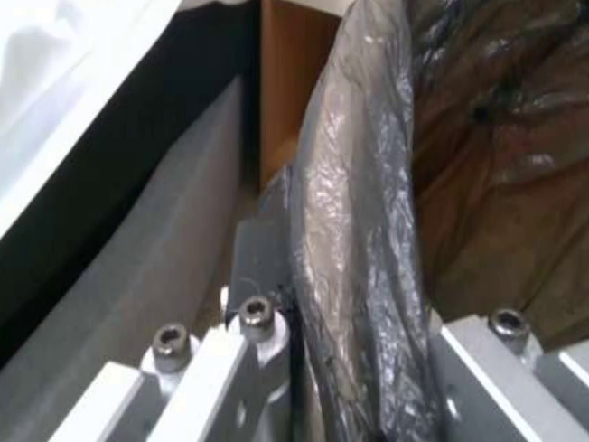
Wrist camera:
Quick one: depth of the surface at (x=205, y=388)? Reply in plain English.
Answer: Roughly 80 millimeters.
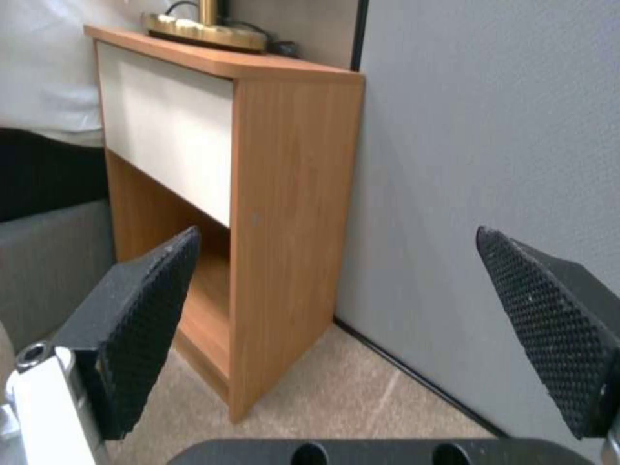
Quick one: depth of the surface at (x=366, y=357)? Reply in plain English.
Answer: Roughly 704 millimeters.
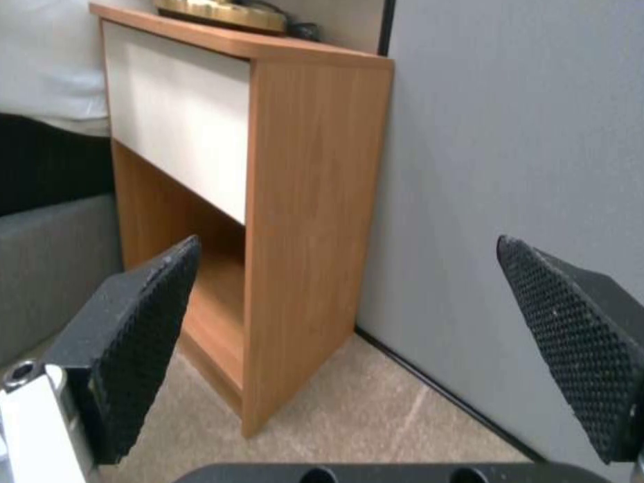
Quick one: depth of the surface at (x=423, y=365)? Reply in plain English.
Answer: Roughly 669 millimeters.
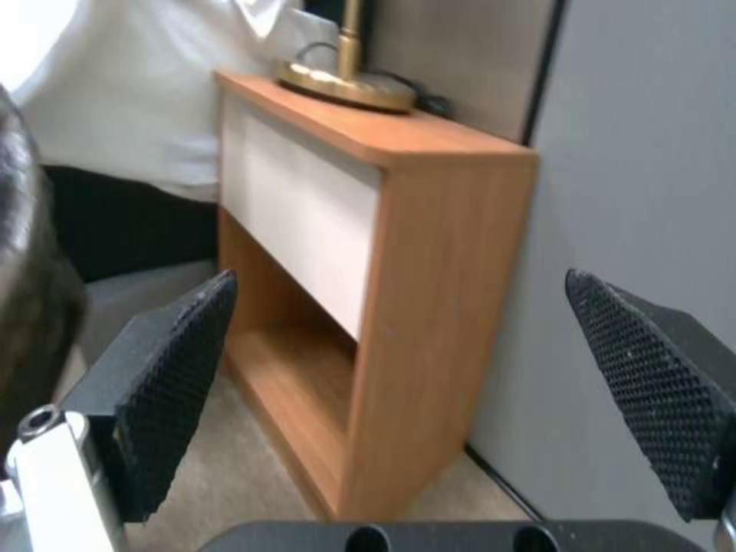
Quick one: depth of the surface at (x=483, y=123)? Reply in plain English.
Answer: Roughly 598 millimeters.
